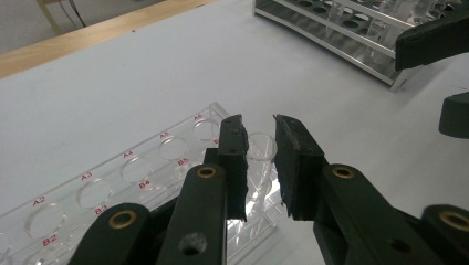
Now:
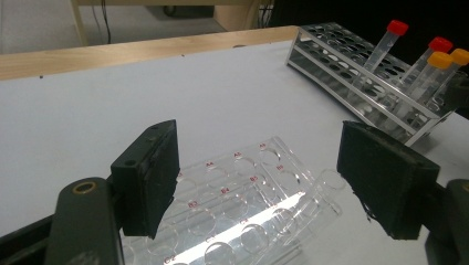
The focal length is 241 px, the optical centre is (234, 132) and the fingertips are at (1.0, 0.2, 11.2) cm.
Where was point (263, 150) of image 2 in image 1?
[201, 122]
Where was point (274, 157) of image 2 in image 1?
[214, 128]
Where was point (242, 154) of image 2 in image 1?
[171, 133]
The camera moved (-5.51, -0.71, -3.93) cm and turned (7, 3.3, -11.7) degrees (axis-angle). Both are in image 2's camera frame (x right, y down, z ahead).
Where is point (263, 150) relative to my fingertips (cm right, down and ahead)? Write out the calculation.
In image 1: (201, 122)
Lens distortion: small
Corrected for the turn = (201, 122) rotated by (-7, -3.3, 11.7) degrees = (187, 143)
Parallax in x = 187 - 263 = -76 px
Pixels from centre = 187 - 234 = -47 px
Depth = (focal length · move right - pixels from centre · move ahead) / parallax = (241 · (-5.51) - (-47) · (-3.93)) / (-76) = (-1327.91 - 184.71) / (-76) = -1512.62 / (-76) = 19.9 cm
Right of the camera = (x - centre x) · depth / focal length = (263 - 234) · 19.9 / 241 = 2.4 cm
Down from the camera = (y - centre y) · depth / focal length = (150 - 132) · 19.9 / 241 = 1.5 cm
From the fingertips = (right, down, depth) - fingertips = (2.4, 1.5, 19.9) - (1.0, 0.2, 11.2) = (1.4, 1.3, 8.7) cm
If I closed now, would that point be between the fingertips? no
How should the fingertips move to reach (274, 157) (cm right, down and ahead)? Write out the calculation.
In image 1: (214, 128)
Lens distortion: small
Corrected for the turn = (214, 128) rotated by (-7, -3.3, 11.7) degrees = (198, 152)
Parallax in x = 198 - 274 = -76 px
Pixels from centre = 198 - 234 = -36 px
Depth = (focal length · move right - pixels from centre · move ahead) / parallax = (241 · (-5.51) - (-36) · (-3.93)) / (-76) = (-1327.91 - 141.48) / (-76) = -1469.39 / (-76) = 19.3 cm
Right of the camera = (x - centre x) · depth / focal length = (274 - 234) · 19.3 / 241 = 3.2 cm
Down from the camera = (y - centre y) · depth / focal length = (157 - 132) · 19.3 / 241 = 2.0 cm
From the fingertips = (right, down, depth) - fingertips = (3.2, 2.0, 19.3) - (1.0, 0.2, 11.2) = (2.2, 1.8, 8.1) cm
If I closed now, would that point be between the fingertips? no
